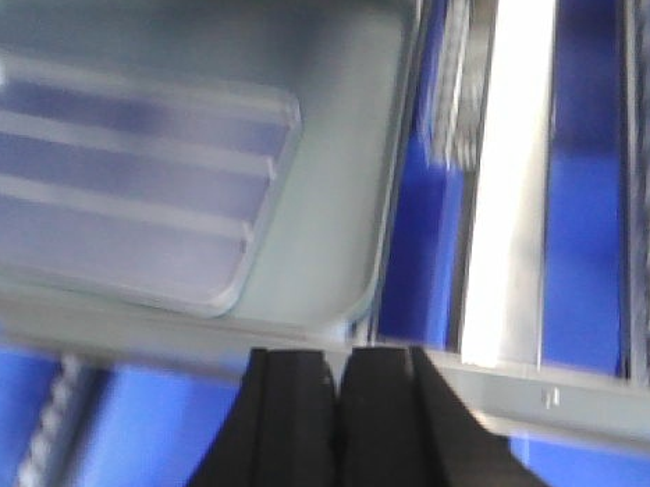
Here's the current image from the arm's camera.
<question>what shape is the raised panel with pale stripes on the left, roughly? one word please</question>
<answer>rectangular</answer>
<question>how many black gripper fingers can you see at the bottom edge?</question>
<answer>there are two black fingers.</answer>
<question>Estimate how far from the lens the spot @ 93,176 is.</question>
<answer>About 425 mm from the camera.</answer>
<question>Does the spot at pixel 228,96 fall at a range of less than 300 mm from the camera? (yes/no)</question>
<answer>No.</answer>
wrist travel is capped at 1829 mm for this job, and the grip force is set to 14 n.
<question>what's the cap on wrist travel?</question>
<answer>wrist travel is capped at 1829 mm.</answer>
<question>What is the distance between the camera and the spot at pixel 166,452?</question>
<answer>The depth is 807 mm.</answer>
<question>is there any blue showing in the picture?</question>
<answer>yes, there is</answer>
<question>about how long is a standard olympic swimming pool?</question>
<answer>an olympic swimming pool is 50 metres long.</answer>
